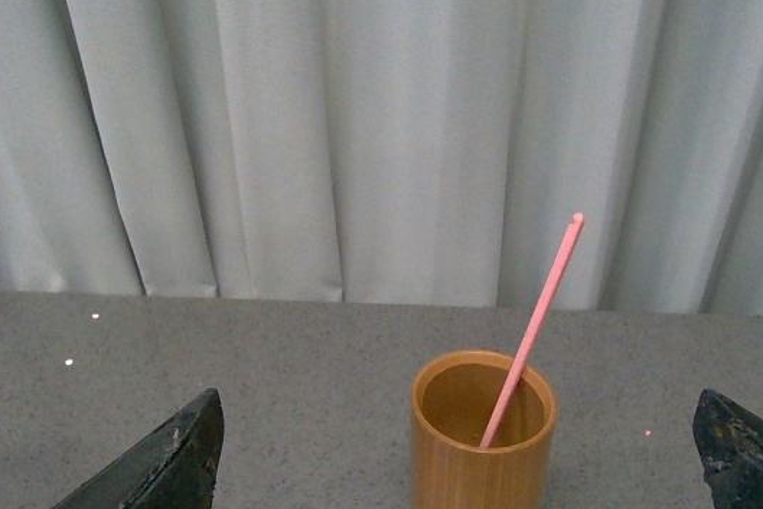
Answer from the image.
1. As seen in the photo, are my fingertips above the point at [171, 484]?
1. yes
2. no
1.
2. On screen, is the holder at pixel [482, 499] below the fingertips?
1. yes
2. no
1.
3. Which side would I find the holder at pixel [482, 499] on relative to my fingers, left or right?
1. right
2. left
1.
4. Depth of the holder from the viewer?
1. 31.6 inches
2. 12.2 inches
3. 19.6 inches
2.
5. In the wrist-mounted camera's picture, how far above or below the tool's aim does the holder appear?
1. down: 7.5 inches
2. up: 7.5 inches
1.
